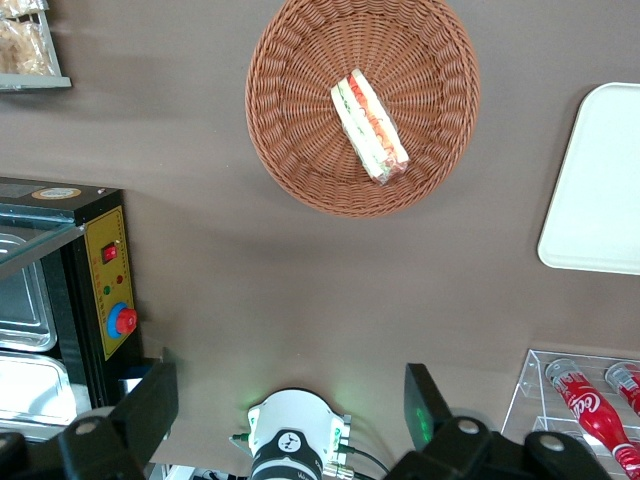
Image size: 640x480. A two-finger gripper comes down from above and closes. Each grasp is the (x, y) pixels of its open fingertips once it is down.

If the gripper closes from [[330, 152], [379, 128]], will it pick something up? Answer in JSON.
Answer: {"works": false, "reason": "finger_hits_object"}

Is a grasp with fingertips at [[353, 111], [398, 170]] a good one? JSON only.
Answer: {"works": false, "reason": "slips"}

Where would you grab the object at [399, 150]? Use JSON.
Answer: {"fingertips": [[344, 157], [406, 118]]}

